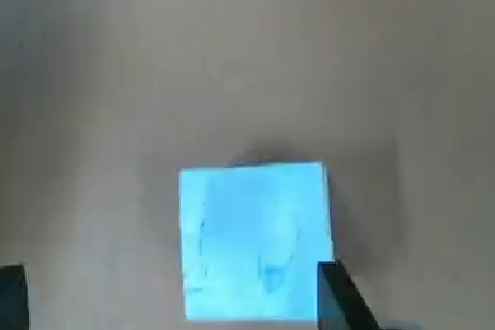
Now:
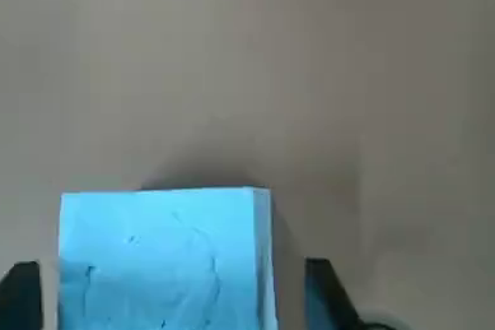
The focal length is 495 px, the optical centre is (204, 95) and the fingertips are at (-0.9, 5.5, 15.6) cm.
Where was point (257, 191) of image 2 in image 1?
[322, 161]
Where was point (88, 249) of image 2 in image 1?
[201, 207]
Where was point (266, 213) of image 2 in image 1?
[325, 180]
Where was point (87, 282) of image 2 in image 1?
[202, 230]
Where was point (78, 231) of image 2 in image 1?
[193, 195]
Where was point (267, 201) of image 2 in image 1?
[326, 171]
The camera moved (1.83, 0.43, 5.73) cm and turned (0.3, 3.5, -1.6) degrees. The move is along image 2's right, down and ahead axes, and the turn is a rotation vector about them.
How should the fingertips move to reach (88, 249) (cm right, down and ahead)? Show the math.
Same point in image 1: (201, 207)
Lens distortion: small
With the camera's turn undone = (201, 207) rotated by (-0.3, -3.5, 1.6) degrees = (168, 209)
Parallax in x = 168 - 88 = 80 px
Pixels from centre = 168 - 204 = -36 px
Depth = (focal length × move right - pixels from centre × move ahead) / parallax = (495 × 1.83 - (-36) × 5.73) / 80 = (905.85 - (-206.28)) / 80 = 1112.13 / 80 = 13.9 cm
Right of the camera = (x - centre x) × depth / focal length = (88 - 204) × 13.9 / 495 = -3.3 cm
Down from the camera = (y - centre y) × depth / focal length = (249 - 95) × 13.9 / 495 = 4.3 cm
From the fingertips = (right, down, depth) - fingertips = (-3.3, 4.3, 13.9) - (-0.9, 5.5, 15.6) = (-2.4, -1.2, -1.7) cm
Between the fingers? maybe
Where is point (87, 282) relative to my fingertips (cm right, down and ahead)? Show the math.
Same point in image 1: (202, 230)
Lens distortion: small
With the camera's turn undone = (202, 230) rotated by (-0.3, -3.5, 1.6) degrees = (168, 233)
Parallax in x = 168 - 87 = 81 px
Pixels from centre = 168 - 204 = -36 px
Depth = (focal length × move right - pixels from centre × move ahead) / parallax = (495 × 1.83 - (-36) × 5.73) / 81 = (905.85 - (-206.28)) / 81 = 1112.13 / 81 = 13.7 cm
Right of the camera = (x - centre x) × depth / focal length = (87 - 204) × 13.7 / 495 = -3.2 cm
Down from the camera = (y - centre y) × depth / focal length = (282 - 95) × 13.7 / 495 = 5.2 cm
From the fingertips = (right, down, depth) - fingertips = (-3.2, 5.2, 13.7) - (-0.9, 5.5, 15.6) = (-2.3, -0.3, -1.9) cm
Between the fingers? maybe
